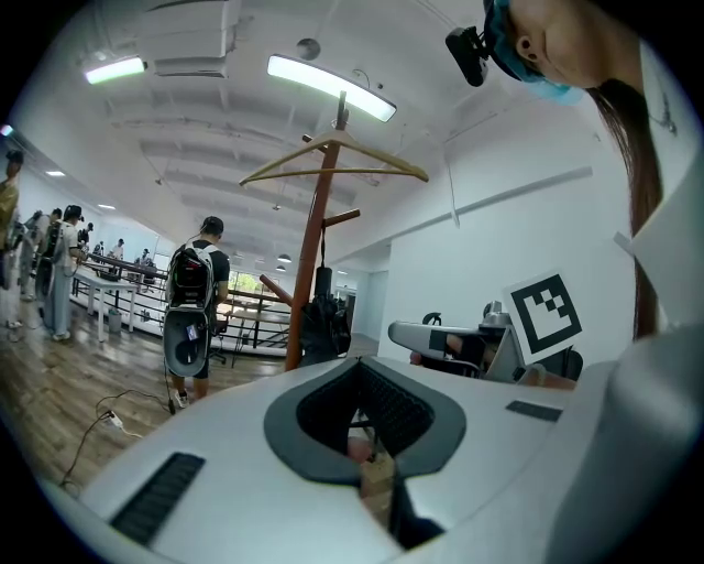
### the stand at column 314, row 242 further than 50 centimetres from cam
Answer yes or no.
No.

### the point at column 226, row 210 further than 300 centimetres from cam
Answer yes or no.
Yes.

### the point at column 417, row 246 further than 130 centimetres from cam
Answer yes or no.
Yes.

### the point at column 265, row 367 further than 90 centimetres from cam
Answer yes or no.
Yes.

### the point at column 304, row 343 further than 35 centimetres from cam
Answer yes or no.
No.

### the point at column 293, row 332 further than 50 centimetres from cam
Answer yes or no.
No.

